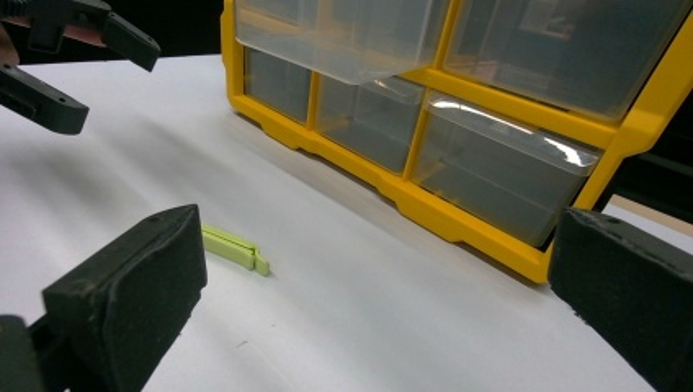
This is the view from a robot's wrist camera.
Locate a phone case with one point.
Phone case not visible
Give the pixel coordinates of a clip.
(236, 247)
